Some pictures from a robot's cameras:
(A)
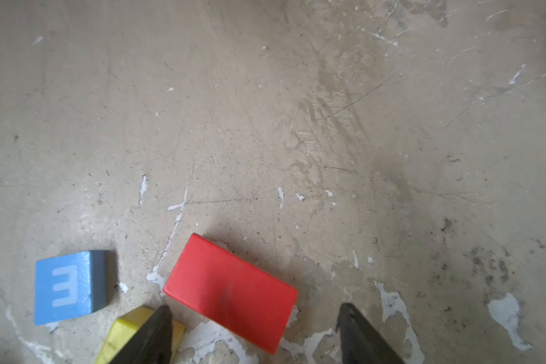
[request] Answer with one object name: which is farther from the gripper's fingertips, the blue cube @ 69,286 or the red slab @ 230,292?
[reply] The blue cube
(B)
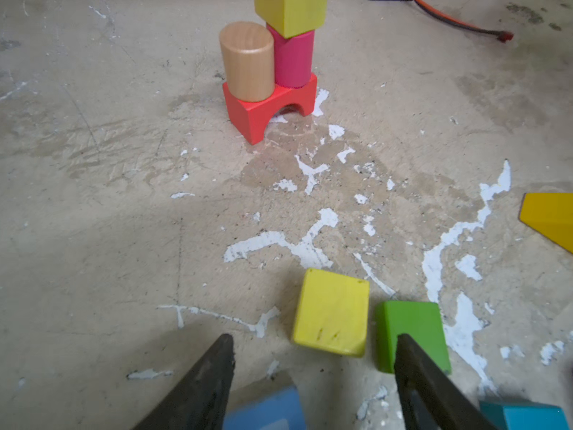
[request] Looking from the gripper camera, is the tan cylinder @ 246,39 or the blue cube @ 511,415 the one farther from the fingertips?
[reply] The tan cylinder
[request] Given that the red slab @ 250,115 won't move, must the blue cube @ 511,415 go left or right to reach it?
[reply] Left
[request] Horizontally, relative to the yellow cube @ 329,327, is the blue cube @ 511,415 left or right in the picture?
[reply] Right
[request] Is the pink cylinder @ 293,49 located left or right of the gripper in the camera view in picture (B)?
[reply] Left
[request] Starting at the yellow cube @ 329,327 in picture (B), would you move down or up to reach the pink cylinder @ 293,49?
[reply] Up
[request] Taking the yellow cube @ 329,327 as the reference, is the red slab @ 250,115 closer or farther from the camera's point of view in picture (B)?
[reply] Farther
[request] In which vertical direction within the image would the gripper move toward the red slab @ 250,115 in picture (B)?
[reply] Up
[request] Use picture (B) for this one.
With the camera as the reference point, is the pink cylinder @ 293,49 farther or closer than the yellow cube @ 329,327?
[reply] Farther
